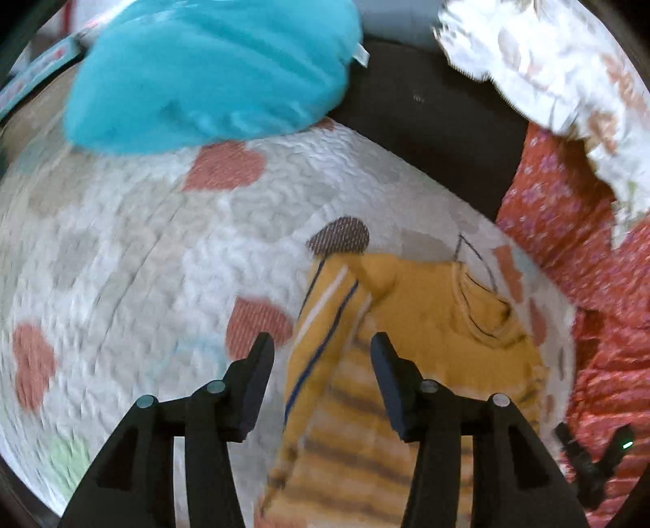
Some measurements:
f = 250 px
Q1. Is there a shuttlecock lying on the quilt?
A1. No, there is no shuttlecock on the quilt.

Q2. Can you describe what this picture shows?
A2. Black gripper jaws are over a mustard yellow top with stripes on a pale patterned quilt, with a bright teal cushion-like item and other fabrics around it.

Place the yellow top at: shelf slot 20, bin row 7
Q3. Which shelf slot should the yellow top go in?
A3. Shelf slot 20

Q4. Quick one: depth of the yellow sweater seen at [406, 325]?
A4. Somewhere near 227 mm.

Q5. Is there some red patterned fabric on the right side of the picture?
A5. Yes, there is.

